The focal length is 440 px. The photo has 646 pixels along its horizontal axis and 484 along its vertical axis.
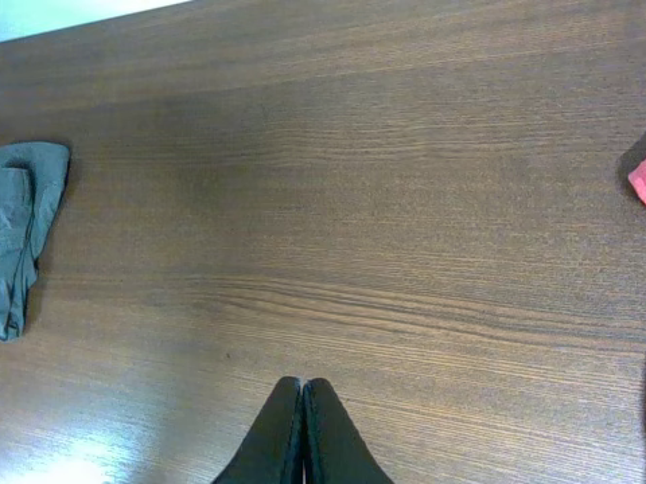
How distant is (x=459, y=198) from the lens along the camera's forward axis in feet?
1.374

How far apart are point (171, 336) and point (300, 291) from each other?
0.533 feet

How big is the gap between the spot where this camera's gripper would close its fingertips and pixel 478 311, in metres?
0.329

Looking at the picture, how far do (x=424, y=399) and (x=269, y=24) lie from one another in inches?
18.41

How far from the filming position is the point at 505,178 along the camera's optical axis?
410 mm

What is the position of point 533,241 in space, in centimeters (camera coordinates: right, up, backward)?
(18.4, 0.1, -39.0)

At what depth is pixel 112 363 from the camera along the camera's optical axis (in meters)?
0.501

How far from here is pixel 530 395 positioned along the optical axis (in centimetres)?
36.4

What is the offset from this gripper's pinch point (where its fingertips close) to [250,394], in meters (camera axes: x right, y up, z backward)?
(-0.068, -0.120, -0.344)

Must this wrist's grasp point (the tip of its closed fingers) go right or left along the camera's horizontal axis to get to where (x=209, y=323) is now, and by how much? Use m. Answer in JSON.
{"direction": "left", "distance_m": 0.120}

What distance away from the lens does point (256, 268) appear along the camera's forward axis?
470mm

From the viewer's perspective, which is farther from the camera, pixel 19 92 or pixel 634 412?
pixel 19 92

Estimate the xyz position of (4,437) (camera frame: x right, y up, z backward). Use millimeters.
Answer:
(-403, -248, -528)

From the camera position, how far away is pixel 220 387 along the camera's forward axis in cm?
45.1

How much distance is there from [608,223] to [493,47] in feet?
0.669

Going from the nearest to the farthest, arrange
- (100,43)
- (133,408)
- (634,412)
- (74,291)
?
(634,412)
(133,408)
(74,291)
(100,43)

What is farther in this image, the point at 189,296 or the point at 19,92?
the point at 19,92

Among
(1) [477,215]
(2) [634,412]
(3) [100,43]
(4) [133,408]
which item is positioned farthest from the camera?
(3) [100,43]

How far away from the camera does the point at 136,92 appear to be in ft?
1.947

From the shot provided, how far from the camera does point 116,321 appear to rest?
0.514 m

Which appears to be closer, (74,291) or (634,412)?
(634,412)

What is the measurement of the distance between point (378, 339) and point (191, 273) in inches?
8.90

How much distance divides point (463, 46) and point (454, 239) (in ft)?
0.672

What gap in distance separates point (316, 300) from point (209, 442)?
0.604 ft

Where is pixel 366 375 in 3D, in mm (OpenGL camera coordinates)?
(40, -124, -408)

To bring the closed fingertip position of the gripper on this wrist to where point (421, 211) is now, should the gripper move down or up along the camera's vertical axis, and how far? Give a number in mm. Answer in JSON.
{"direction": "up", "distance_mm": 64}

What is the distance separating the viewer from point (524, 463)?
0.354m
